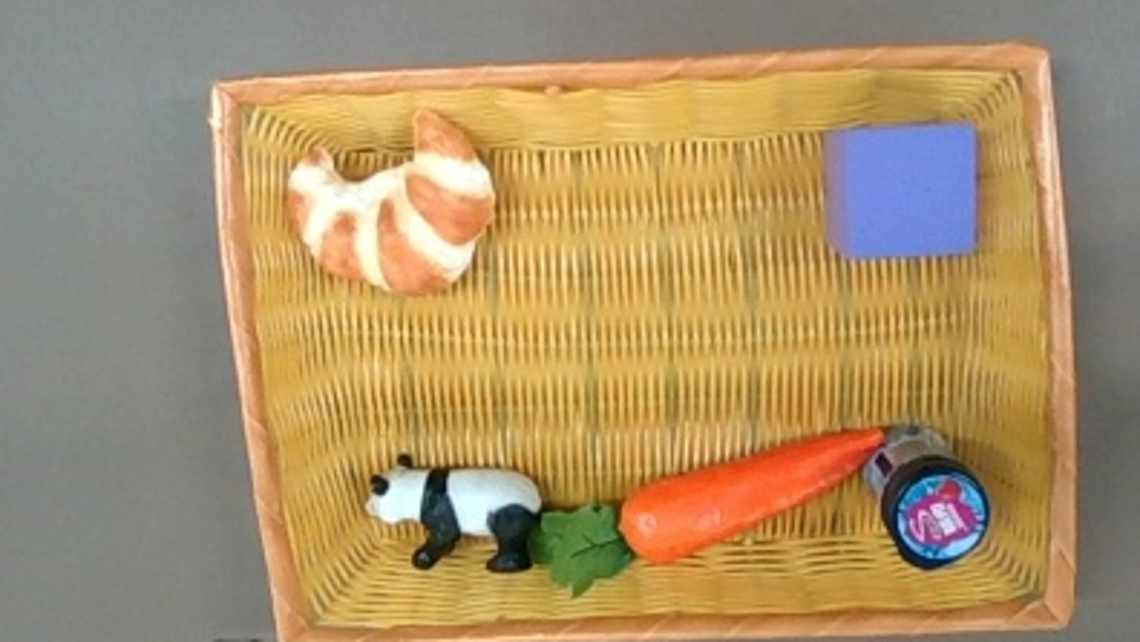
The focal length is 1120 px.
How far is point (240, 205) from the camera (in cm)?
53.1
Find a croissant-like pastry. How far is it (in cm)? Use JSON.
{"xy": [404, 228], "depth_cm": 53.8}
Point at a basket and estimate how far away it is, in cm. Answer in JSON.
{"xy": [652, 321], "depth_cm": 59.0}
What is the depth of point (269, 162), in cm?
54.6
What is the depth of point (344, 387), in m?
0.589
